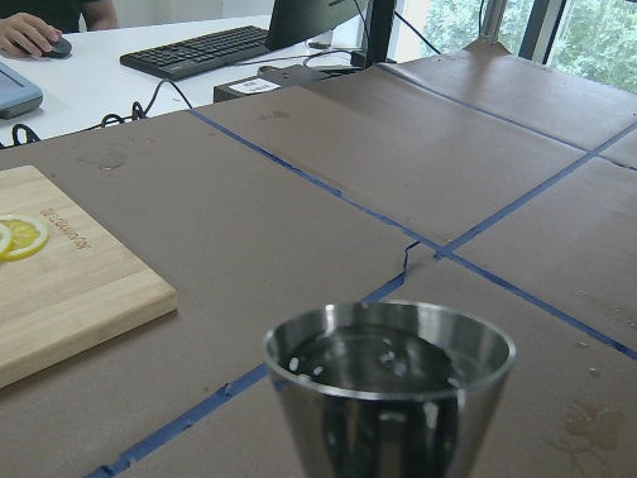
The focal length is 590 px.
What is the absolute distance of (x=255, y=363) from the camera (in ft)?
1.320

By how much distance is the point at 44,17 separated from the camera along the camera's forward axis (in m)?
1.449

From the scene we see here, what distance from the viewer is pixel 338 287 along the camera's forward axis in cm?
48.5

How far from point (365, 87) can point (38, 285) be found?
2.119ft

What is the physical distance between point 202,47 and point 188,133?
66.3 centimetres

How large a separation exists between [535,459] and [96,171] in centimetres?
47.6

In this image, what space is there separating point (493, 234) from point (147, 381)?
0.369 meters

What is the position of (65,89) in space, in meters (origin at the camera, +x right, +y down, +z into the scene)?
(-0.443, -0.262, 1.035)

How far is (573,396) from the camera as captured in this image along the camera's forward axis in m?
0.411

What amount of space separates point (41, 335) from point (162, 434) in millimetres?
105

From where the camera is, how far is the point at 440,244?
56.2 centimetres

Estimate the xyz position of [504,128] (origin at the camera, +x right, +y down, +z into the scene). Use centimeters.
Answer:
(27.5, -16.3, 86.0)

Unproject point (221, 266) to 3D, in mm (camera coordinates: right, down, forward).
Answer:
(-80, 23, 490)

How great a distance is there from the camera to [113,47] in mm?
1266

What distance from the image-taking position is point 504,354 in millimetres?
109

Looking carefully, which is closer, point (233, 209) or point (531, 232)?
point (233, 209)

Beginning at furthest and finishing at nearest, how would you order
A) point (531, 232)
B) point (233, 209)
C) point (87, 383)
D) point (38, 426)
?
1. point (531, 232)
2. point (233, 209)
3. point (87, 383)
4. point (38, 426)

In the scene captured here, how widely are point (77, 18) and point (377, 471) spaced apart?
65.51 inches

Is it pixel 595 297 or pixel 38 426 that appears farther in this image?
pixel 595 297

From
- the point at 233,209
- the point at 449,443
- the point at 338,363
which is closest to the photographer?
the point at 449,443

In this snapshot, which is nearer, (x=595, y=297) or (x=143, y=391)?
(x=143, y=391)

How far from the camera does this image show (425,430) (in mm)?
96

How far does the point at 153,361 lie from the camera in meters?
0.394
